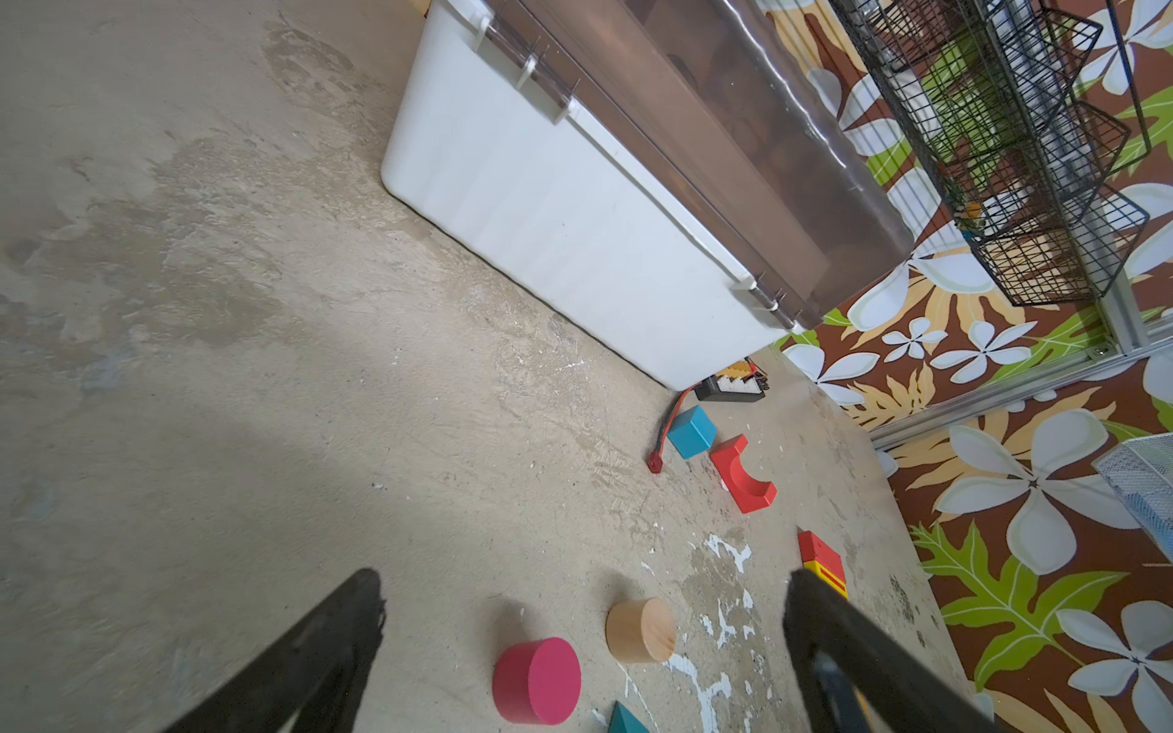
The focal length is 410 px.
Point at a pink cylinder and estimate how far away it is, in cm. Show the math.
Pixel: (537, 679)
Edges: (492, 681), (581, 681)
Span in the image = 581 - 492 = 89 px
Physical span ≈ 4.1 cm
Depth = focal length × physical span / span in the image = 410 × 4.1 / 89 = 18.9 cm
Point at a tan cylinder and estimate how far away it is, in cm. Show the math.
Pixel: (642, 630)
Edges: (605, 634), (677, 630)
Span in the image = √((677 - 605)² + (634 - 630)²) = 72 px
Physical span ≈ 4.2 cm
Depth = focal length × physical span / span in the image = 410 × 4.2 / 72 = 23.9 cm
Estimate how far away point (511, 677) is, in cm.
18.4
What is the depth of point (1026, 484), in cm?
69.3
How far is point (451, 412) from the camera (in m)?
0.24
